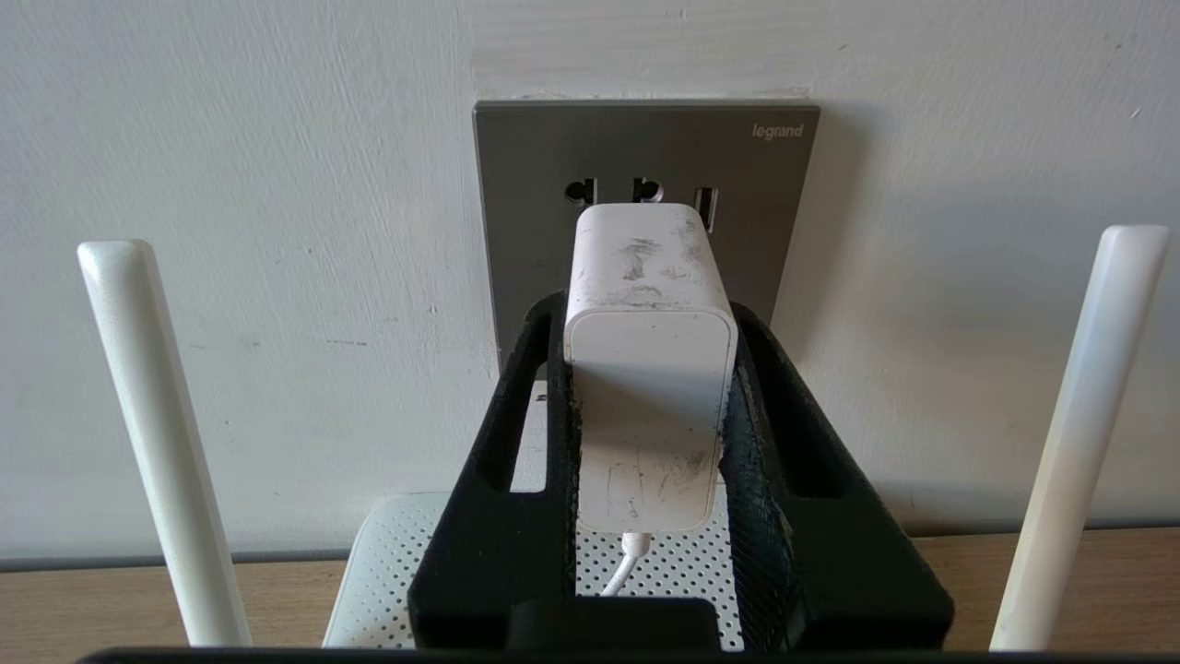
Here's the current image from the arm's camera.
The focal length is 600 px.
[request] The dark grey wall socket at <711, 155> is the target. Does the white adapter at <649, 316> need to go farther from the camera or closer to it to reach it? Answer with one word.
[reply] farther
[request] On the screen, to get to the white adapter at <649, 316>, which vertical direction does the dark grey wall socket at <711, 155> need to take?
[reply] down
[request] Would the gripper, opening to 6 cm, be too small for the white adapter at <649, 316>?
[reply] no
